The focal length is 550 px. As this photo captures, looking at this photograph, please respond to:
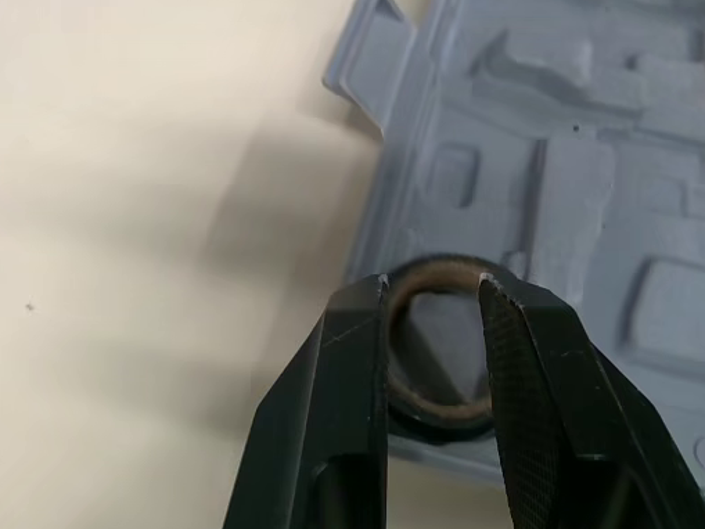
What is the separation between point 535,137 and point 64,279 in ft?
0.446

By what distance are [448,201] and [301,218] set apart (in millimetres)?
41

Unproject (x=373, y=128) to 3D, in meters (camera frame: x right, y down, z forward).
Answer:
(0.007, -0.043, 0.167)

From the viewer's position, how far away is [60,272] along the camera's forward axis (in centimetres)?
14.7

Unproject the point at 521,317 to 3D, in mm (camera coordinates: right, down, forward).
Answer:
(24, 7, 75)

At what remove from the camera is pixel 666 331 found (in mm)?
131

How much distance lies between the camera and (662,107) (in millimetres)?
161

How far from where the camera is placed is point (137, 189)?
158mm

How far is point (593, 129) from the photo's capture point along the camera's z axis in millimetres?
157

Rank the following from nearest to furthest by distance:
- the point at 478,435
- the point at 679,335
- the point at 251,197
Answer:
the point at 478,435, the point at 679,335, the point at 251,197

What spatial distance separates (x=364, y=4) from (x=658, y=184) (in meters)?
0.098

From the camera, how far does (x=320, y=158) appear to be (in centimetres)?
16.1

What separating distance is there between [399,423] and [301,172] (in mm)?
79

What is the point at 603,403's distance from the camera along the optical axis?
62 mm

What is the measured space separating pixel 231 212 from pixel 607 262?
4.03 inches

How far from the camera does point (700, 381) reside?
12.6cm

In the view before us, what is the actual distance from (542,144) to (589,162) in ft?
0.047

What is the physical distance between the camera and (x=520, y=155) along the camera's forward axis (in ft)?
0.504

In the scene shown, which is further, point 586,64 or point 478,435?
point 586,64

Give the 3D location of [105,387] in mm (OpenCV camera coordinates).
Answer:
(-59, 29, 134)

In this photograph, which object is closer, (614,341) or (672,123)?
(614,341)

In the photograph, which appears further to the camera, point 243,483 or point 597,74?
point 597,74

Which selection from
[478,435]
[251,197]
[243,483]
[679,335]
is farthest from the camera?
[251,197]
